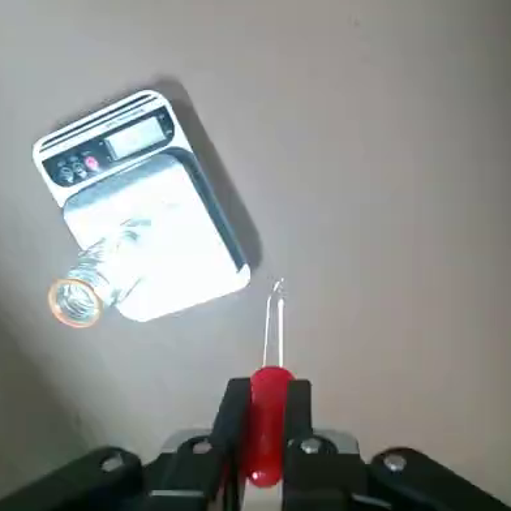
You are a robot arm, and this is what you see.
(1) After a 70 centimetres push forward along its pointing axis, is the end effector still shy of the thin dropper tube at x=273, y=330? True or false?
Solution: false
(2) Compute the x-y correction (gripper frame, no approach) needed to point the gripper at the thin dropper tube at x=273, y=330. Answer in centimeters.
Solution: left by 2.0; down by 9.8
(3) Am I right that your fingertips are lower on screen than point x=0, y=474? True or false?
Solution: false
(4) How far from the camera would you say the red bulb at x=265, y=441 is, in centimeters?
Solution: 12.7
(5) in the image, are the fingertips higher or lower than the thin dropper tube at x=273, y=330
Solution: lower
